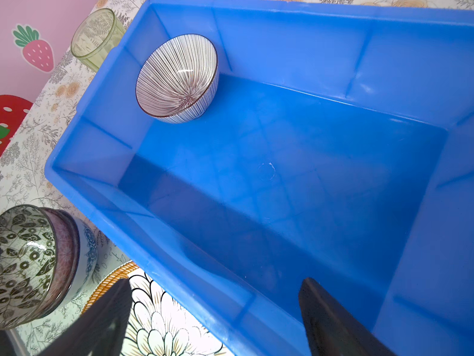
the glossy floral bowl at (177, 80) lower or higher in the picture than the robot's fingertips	higher
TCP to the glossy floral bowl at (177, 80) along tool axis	261 mm
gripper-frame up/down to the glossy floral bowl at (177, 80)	70 mm up
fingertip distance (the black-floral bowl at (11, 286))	296 mm
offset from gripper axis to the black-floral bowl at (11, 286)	244 mm left, 134 mm down
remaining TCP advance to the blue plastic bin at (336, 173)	126 mm
